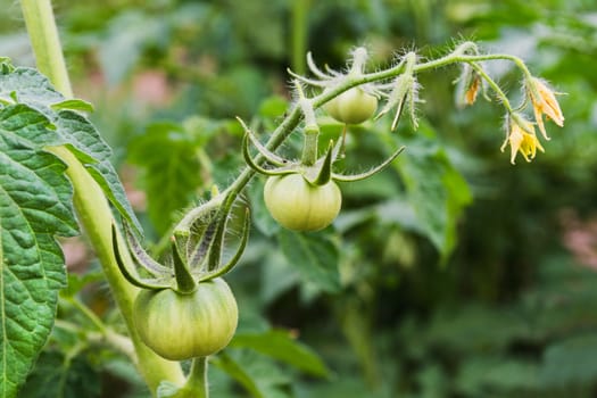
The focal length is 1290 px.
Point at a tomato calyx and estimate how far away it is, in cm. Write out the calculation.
Pixel: (300, 167)
Edges: (242, 154), (383, 168)
Span in the image = √((383 - 242)² + (168 - 154)²) = 142 px
Physical span ≈ 3.8 cm
Distance = focal length × physical span / span in the image = 1290 × 3.8 / 142 = 34.5 cm
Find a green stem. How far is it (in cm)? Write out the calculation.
Pixel: (334, 93)
Edges: (174, 230), (512, 56)
Span in the image = √((512 - 174)² + (230 - 56)²) = 380 px
Physical span ≈ 10.3 cm
Distance = focal length × physical span / span in the image = 1290 × 10.3 / 380 = 35.0 cm
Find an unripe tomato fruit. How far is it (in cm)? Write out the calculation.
Pixel: (187, 320)
Edges: (135, 325), (238, 314)
Span in the image = √((238 - 135)² + (325 - 314)²) = 104 px
Physical span ≈ 2.7 cm
Distance = focal length × physical span / span in the image = 1290 × 2.7 / 104 = 33.5 cm
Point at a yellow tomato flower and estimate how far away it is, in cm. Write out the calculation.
Pixel: (545, 104)
Edges: (535, 77), (548, 139)
Span in the image = √((548 - 535)² + (139 - 77)²) = 63 px
Physical span ≈ 1.7 cm
Distance = focal length × physical span / span in the image = 1290 × 1.7 / 63 = 34.8 cm
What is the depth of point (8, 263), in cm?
32.7
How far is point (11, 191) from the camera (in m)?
0.328
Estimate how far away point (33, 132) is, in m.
0.334
